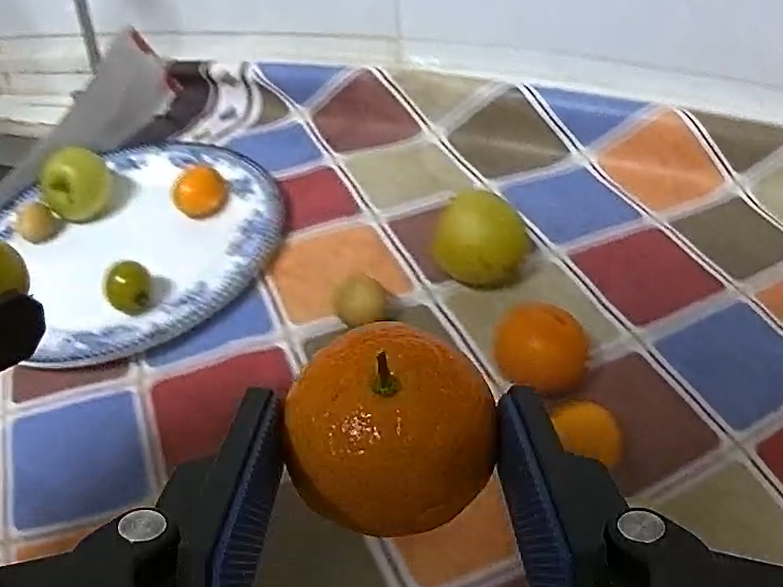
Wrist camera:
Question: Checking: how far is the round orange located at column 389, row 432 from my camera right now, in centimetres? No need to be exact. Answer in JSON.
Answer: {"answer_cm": 10}

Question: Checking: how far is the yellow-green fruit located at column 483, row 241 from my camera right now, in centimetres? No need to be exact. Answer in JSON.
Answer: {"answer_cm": 32}

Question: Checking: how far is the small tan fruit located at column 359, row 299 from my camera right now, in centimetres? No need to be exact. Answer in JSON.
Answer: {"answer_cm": 31}

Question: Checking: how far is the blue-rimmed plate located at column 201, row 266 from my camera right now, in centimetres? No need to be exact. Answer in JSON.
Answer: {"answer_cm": 36}

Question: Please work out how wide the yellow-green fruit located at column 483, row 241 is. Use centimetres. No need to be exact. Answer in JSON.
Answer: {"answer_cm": 5}

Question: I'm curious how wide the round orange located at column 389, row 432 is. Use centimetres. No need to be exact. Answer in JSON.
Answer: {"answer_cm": 4}

